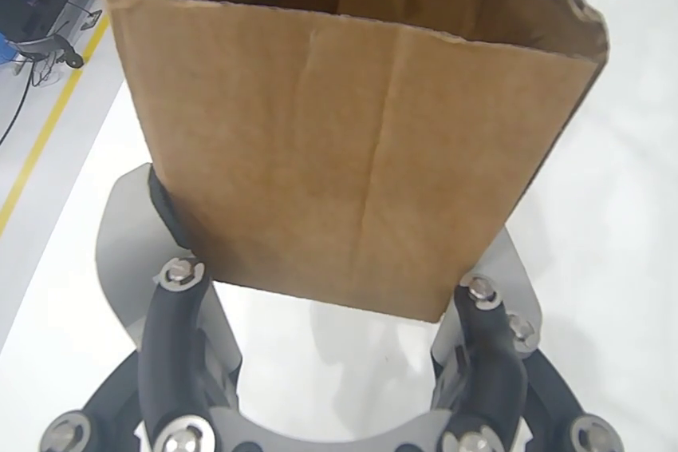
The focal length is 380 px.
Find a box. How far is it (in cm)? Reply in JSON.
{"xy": [356, 70], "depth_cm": 6.2}
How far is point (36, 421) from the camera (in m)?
0.246
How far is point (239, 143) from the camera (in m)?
0.077
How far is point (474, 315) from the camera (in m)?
0.084
